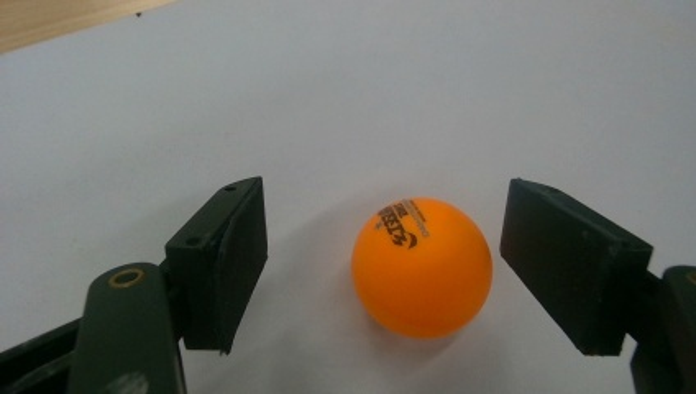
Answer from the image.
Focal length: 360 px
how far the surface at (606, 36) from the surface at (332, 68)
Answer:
roughly 0.160 m
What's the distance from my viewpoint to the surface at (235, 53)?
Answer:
roughly 0.166 m
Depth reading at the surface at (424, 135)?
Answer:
roughly 0.154 m
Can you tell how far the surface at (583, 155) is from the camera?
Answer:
roughly 0.158 m
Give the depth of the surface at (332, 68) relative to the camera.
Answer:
roughly 0.168 m
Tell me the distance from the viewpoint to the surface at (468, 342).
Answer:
roughly 0.116 m
